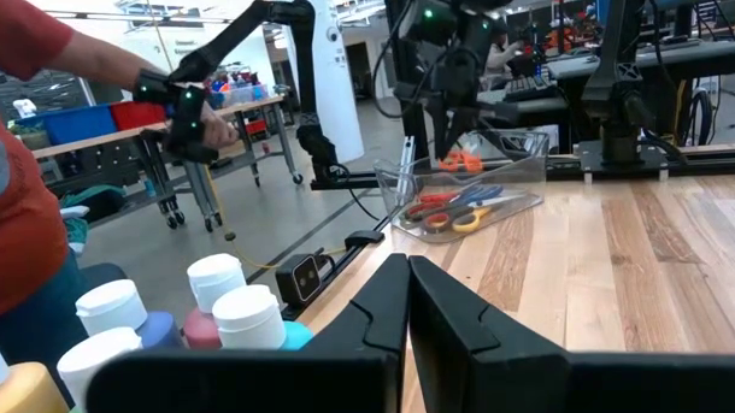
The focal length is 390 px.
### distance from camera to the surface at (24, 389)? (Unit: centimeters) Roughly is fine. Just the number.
19

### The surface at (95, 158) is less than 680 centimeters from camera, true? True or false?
true

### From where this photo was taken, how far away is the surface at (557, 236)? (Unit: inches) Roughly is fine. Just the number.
20

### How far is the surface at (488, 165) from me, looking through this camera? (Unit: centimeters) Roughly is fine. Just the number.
72

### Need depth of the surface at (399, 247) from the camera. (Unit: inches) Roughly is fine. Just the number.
23

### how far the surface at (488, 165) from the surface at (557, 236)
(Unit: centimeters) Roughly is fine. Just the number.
23

